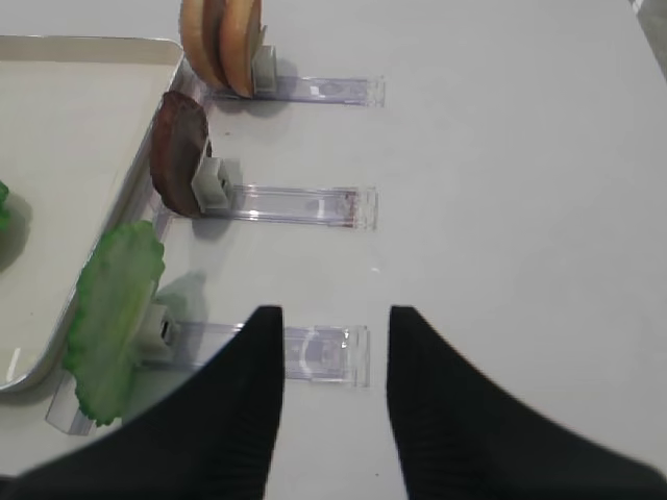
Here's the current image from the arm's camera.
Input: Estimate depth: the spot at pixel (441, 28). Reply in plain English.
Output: The depth of the spot at pixel (441, 28) is 563 millimetres.
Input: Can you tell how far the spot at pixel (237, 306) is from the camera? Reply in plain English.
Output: From where the picture was taken, the spot at pixel (237, 306) is about 359 millimetres away.
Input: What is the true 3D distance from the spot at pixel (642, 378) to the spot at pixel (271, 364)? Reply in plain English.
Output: The distance of the spot at pixel (642, 378) from the spot at pixel (271, 364) is about 311 millimetres.
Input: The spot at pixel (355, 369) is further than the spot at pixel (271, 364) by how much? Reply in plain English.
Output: Subtracting the depth of the spot at pixel (271, 364) from that of the spot at pixel (355, 369) gives 229 millimetres.
